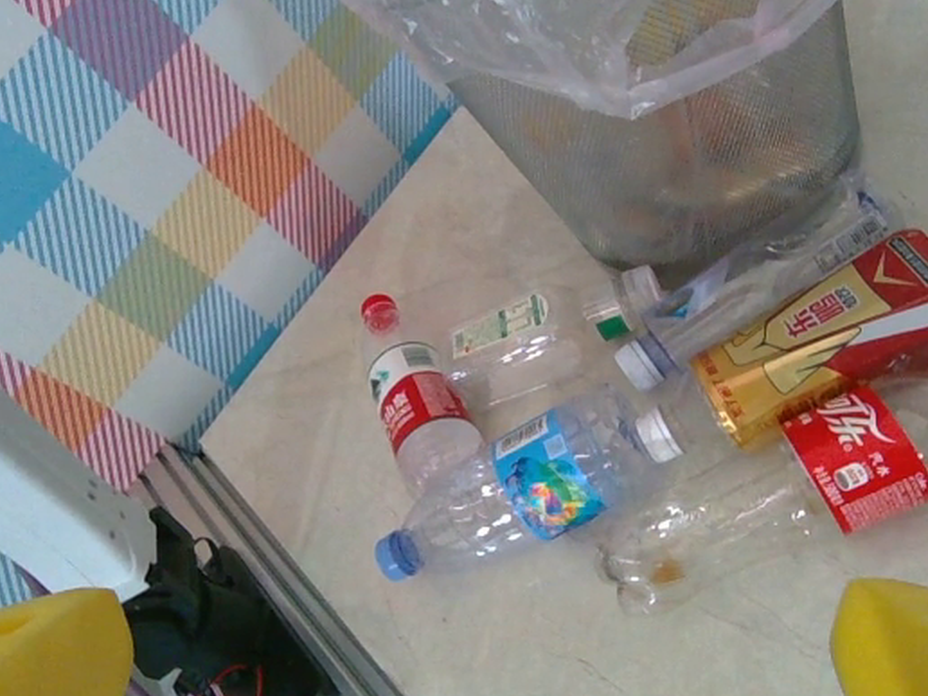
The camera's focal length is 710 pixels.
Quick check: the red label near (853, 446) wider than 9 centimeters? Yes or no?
No.
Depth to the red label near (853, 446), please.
Approximately 32.6 centimeters.
